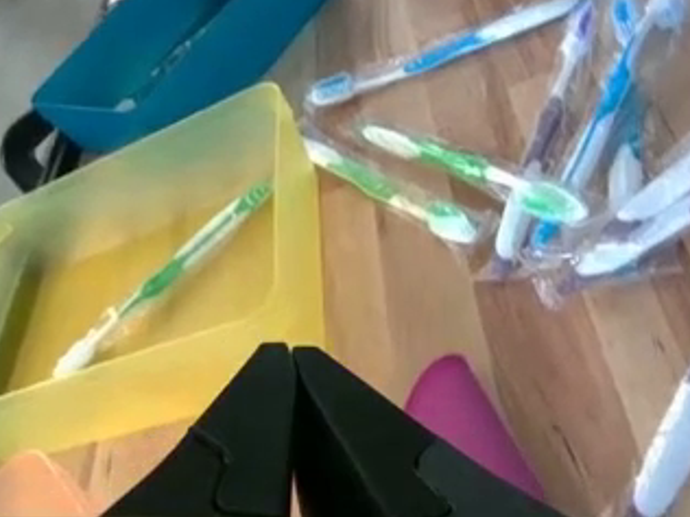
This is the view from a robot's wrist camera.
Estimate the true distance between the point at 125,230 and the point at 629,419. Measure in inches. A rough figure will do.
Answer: 14
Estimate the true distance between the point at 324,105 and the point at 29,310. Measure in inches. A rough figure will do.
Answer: 11
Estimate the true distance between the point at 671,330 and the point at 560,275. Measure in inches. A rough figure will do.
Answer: 2
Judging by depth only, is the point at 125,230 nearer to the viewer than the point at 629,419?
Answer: no
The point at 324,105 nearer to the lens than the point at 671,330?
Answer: no
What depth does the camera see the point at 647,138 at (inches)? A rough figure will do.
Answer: 15
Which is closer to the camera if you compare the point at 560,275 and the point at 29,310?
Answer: point at 560,275
